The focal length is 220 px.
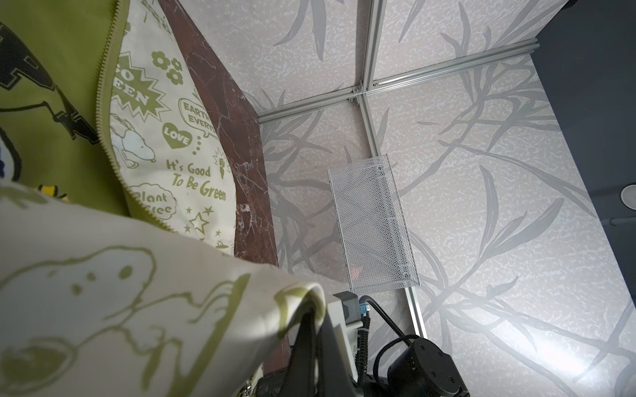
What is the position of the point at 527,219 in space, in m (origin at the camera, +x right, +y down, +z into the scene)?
(0.639, 0.061, 0.673)

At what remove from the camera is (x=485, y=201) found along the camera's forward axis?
0.698 m

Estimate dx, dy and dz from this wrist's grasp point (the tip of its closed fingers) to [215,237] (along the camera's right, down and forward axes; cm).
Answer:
(-12.5, -0.4, 18.2)

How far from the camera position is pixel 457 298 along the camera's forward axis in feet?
2.167

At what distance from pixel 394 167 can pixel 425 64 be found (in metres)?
0.342

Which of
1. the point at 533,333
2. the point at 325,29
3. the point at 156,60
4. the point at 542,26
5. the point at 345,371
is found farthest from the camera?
the point at 542,26

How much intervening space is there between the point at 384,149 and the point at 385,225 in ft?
0.822

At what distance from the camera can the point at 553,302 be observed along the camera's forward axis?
0.629 m

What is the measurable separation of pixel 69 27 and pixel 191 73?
0.222 meters

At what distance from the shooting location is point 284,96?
2.502ft

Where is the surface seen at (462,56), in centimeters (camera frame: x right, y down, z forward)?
(49.1, -44.4, 74.7)

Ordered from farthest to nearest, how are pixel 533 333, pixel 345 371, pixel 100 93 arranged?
pixel 533 333
pixel 100 93
pixel 345 371

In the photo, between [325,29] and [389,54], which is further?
[389,54]

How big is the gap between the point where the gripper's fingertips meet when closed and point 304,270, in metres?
0.659

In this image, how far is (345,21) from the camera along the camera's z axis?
21.61 inches

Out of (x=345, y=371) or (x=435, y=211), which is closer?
(x=345, y=371)

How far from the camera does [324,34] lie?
571 millimetres

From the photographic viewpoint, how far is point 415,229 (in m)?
0.710

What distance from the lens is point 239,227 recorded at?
1.506 ft

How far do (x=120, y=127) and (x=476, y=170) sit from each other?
864 millimetres

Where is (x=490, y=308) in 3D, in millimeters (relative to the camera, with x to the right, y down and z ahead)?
(504, 301, 646)

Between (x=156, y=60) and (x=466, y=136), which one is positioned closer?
(x=156, y=60)

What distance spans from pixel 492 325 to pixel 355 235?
17.86 inches

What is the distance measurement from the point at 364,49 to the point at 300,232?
21.87 inches

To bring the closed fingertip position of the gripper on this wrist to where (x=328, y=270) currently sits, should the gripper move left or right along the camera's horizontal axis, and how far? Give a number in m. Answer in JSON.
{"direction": "right", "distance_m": 0.037}

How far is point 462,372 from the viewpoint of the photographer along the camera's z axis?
0.628 m

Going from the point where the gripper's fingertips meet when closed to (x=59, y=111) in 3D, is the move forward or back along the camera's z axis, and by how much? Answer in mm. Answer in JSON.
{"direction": "forward", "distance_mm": 78}
